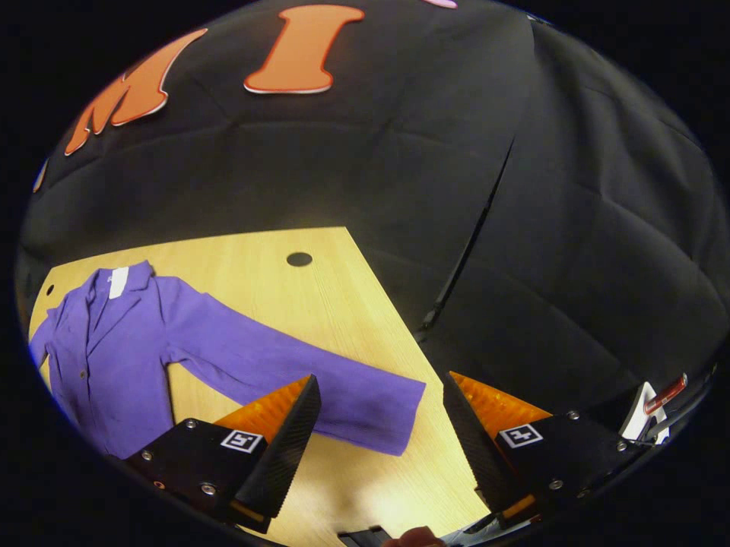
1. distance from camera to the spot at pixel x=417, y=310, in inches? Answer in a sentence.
The distance from the camera to the spot at pixel x=417, y=310 is 36.3 inches.
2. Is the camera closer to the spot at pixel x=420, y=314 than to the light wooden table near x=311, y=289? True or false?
False
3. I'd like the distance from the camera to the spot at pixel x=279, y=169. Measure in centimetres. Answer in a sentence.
The z-distance from the camera to the spot at pixel x=279, y=169 is 44.5 centimetres.
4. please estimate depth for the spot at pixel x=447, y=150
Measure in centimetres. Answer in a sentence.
The estimated depth of the spot at pixel x=447, y=150 from the camera is 49.7 centimetres.
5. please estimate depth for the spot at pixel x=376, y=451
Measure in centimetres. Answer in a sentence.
The z-distance from the camera to the spot at pixel x=376, y=451 is 20.2 centimetres.
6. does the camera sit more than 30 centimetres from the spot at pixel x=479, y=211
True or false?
True
